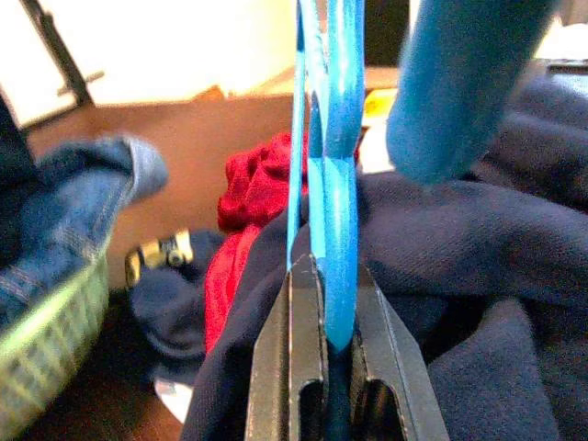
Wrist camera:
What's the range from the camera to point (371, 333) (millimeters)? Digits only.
72

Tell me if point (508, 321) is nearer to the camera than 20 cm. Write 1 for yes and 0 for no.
1

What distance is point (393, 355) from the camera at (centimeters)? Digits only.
6.9

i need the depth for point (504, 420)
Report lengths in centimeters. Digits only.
8.8

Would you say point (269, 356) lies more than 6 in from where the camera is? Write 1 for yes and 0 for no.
0

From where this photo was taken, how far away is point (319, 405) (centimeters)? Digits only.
6.6

